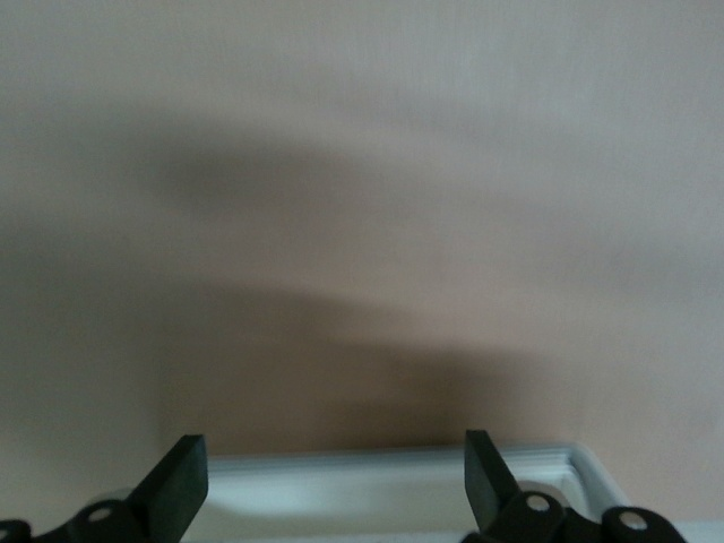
Depth of pixel x=307, y=72 from the viewer? Answer in a sentence.
The z-distance from the camera to pixel x=307, y=72 is 8.3in.

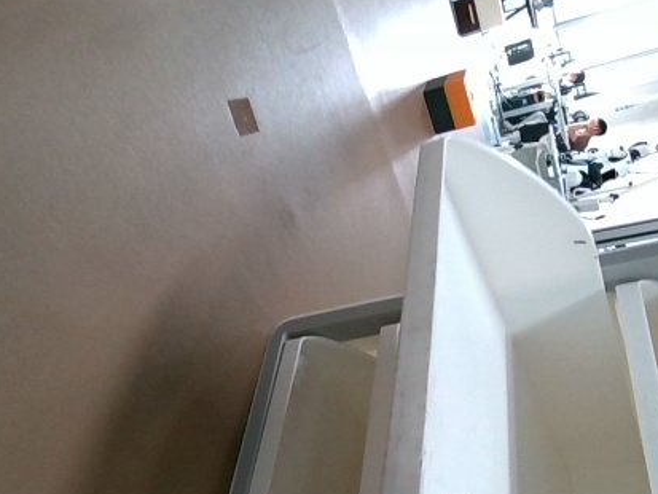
Depth of pixel x=32, y=278 from the viewer? Answer in a sentence.
The z-distance from the camera to pixel x=32, y=278 is 9.9in.

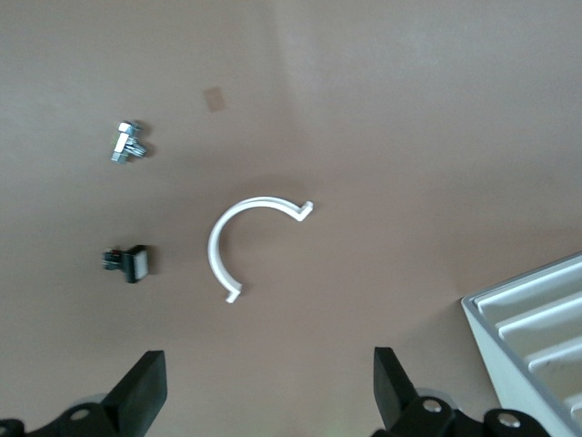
Depth of pixel x=526, y=222 from the viewer? Answer in a sentence.
The z-distance from the camera to pixel x=526, y=222 is 20.6in.

